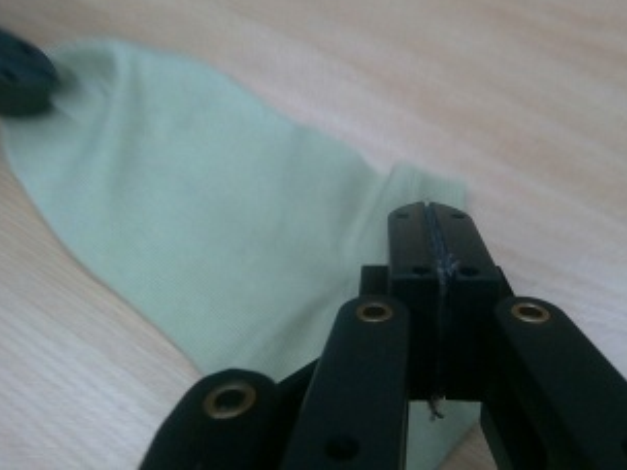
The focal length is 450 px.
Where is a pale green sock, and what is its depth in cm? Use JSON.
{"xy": [219, 209], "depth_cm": 14.3}
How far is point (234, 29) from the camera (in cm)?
18.1
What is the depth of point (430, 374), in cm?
8.0
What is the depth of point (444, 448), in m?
0.09
